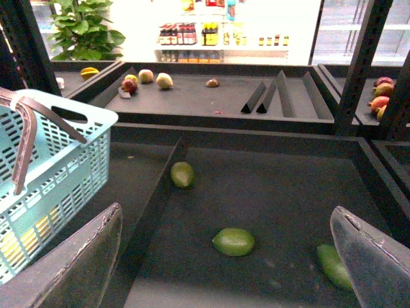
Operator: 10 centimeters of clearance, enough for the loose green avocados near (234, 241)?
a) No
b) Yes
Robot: b) Yes
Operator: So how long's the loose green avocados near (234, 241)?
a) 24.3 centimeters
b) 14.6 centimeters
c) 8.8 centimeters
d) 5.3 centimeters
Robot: c) 8.8 centimeters
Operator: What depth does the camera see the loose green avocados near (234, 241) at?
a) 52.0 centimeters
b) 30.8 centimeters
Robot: a) 52.0 centimeters
